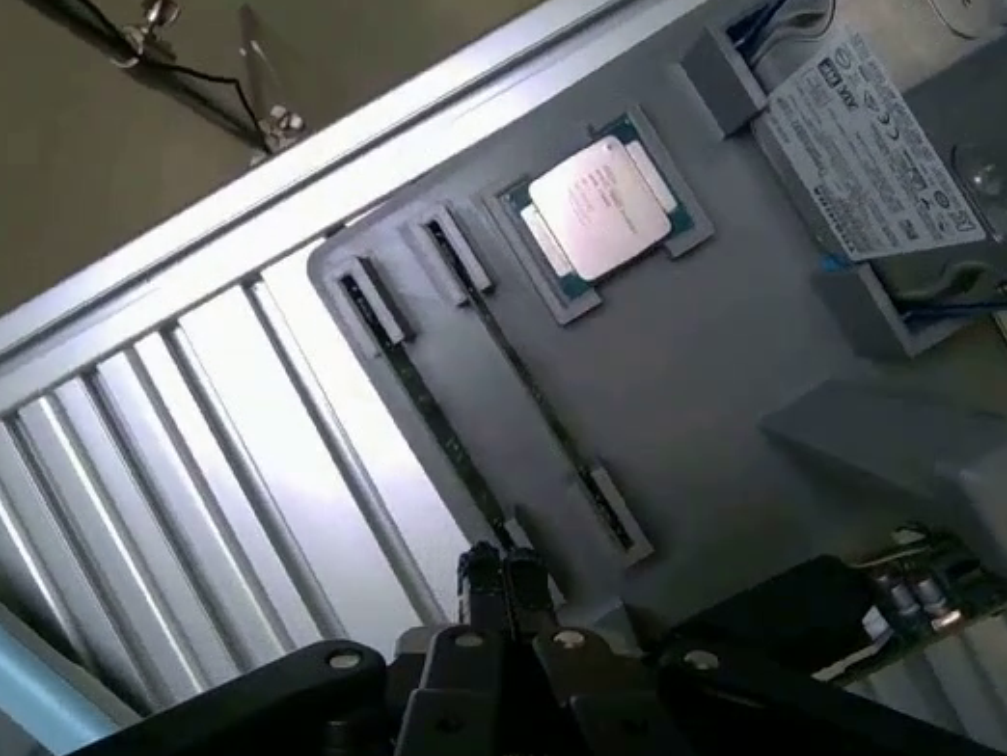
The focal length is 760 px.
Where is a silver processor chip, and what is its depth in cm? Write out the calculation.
Pixel: (602, 211)
Opposite edges: (575, 155), (634, 257)
Span in pixels = sqrt((634 - 575)**2 + (257 - 155)**2) = 118 px
Actual span ~ 4.1 cm
Distance from the camera = focal length * actual span / span in pixels = 760 * 4.1 / 118 = 26.4 cm
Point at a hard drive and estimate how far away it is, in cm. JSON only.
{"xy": [876, 135], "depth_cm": 19.8}
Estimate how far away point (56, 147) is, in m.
1.162
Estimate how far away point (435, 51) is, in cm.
112.3
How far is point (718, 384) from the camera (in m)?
0.279
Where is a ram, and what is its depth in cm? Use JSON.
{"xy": [535, 396], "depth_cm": 28.5}
